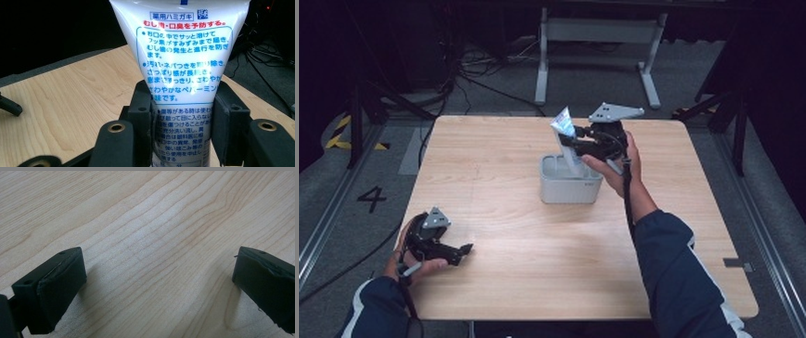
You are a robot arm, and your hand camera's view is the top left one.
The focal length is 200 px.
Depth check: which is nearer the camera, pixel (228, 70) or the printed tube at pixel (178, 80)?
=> The printed tube at pixel (178, 80).
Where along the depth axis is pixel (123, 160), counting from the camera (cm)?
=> 5.5 centimeters.
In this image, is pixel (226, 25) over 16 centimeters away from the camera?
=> No.
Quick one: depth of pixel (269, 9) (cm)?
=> 167.9 centimeters.
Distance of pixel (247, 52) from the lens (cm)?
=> 167.7 centimeters.
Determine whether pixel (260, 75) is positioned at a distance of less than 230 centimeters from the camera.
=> Yes.
